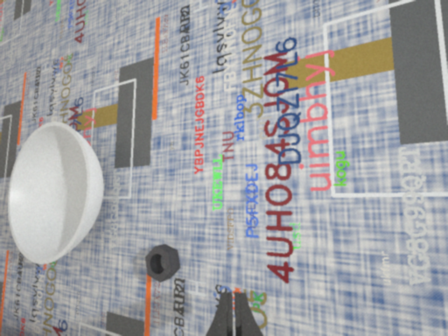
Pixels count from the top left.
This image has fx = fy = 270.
depth from camera for the bowl seen at (53, 192)
[mm] Answer: Around 237 mm.
I'd like to know the distance between the spot at (204, 310) and the nut seen at (157, 265). [mm] Answer: I get 41 mm.
what depth is the nut seen at (157, 265) at
[mm] Answer: Estimated at 177 mm.
